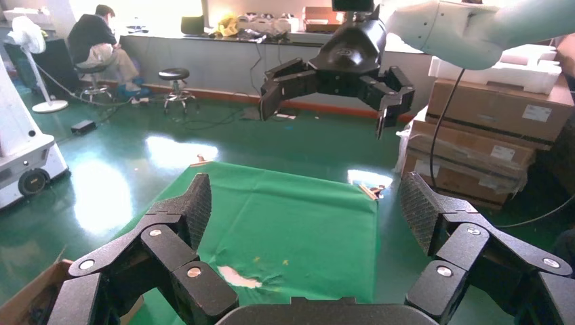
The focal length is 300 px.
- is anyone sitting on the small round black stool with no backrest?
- No, that stool is empty.
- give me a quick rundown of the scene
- It's an indoor workspace with a glossy green floor and a green sheet laid out in front of the gripper. Another robot arm with a black gripper reaches in from the upper right, near stacked cardboard boxes. In the back, a person sits by a long counter under bright light.
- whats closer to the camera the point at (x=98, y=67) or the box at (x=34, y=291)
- the box at (x=34, y=291)
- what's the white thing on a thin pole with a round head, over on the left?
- It looks like a white pedestal fan.
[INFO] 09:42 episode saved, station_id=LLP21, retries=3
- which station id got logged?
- LLP21
